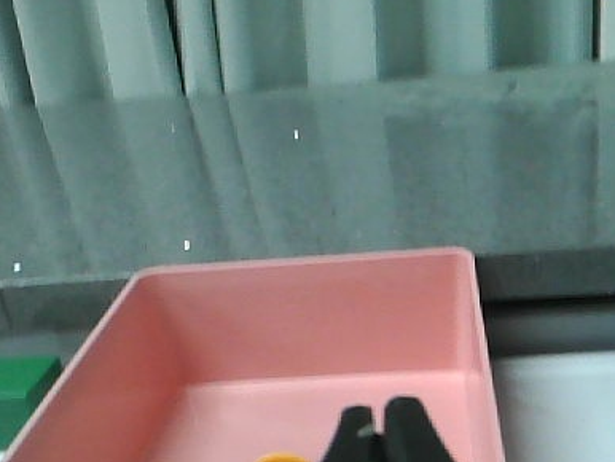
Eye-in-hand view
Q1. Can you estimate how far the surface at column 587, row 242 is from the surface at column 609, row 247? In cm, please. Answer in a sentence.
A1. My estimate is 1.6 cm.

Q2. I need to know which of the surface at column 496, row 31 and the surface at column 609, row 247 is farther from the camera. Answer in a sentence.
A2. The surface at column 496, row 31 lies farther out.

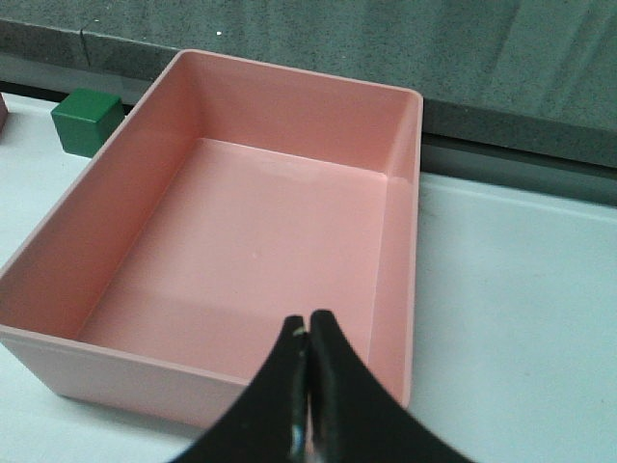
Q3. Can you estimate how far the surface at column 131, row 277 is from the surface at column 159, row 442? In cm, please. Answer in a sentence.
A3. My estimate is 13.7 cm.

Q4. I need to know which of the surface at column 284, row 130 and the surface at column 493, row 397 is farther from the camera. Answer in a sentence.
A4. The surface at column 284, row 130 lies farther out.

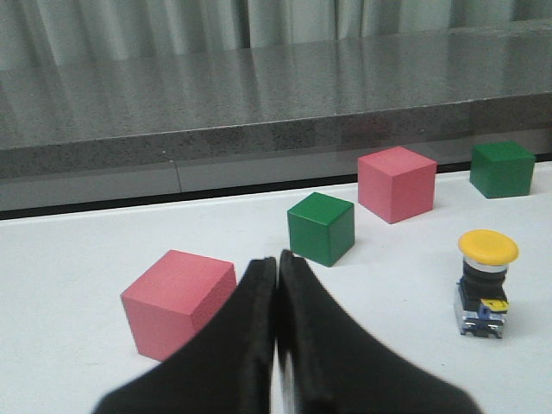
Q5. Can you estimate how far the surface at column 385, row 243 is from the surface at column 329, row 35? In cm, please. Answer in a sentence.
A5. My estimate is 77.2 cm.

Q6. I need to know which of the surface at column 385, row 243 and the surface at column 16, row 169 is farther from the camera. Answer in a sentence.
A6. The surface at column 16, row 169 lies farther out.

